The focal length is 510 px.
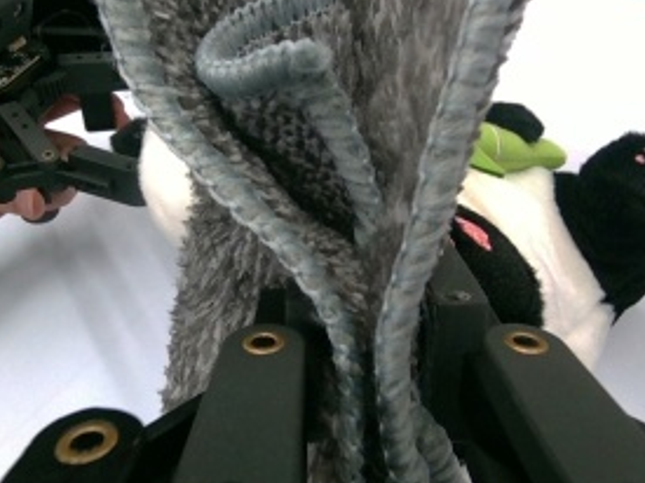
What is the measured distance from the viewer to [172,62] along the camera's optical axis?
0.081 meters

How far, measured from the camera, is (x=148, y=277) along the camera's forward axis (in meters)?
0.333

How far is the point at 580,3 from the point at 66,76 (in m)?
0.320

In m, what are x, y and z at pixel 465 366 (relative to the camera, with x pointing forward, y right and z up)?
(0.075, 0.021, -0.018)

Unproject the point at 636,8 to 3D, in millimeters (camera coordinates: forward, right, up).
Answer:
(315, 198, 147)

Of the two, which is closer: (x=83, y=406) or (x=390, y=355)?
(x=390, y=355)

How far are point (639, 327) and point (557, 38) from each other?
0.645 ft

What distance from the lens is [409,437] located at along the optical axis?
7.7 cm

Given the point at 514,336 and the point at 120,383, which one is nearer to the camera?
the point at 514,336

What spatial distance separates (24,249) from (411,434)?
0.397 meters

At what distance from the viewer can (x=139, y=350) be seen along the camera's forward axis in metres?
0.305

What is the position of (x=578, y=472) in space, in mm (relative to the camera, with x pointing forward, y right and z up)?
(50, 25, -23)

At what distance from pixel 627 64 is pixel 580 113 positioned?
4.5 cm

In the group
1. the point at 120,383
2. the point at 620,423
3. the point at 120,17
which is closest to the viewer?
the point at 620,423

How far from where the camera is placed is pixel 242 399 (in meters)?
0.062

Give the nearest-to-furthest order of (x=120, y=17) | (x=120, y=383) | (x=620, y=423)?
(x=620, y=423)
(x=120, y=17)
(x=120, y=383)

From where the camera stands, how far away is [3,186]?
22.7cm

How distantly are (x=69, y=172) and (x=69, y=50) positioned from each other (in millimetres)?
82

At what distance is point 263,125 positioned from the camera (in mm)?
87

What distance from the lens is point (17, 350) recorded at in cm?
33.8

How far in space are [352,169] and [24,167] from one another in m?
0.196

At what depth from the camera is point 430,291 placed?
0.080 metres

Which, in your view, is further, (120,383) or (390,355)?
(120,383)
